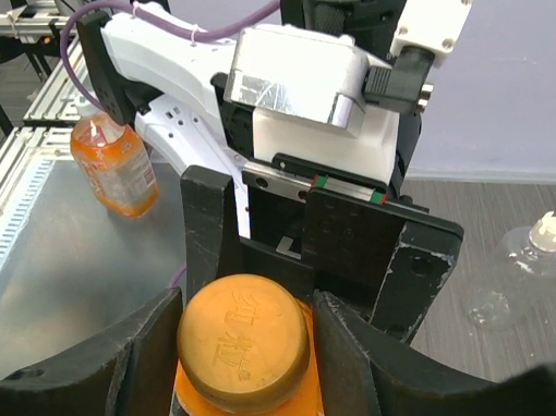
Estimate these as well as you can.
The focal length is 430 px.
What sign is the cap at column 553, row 231's horizontal offset from centre if rightward counts as positive, negative or positive? positive
Which half of the frame is the better place to drop a tool that must not touch the bottle at column 531, row 257, left or right? left
If the hand sits mid-frame, which side of it, left or right, has more room to spare because of the bottle at column 531, row 257? left
To slide the cap at column 553, row 231 to the horizontal centre of the photo, which way should it move, right or left? left
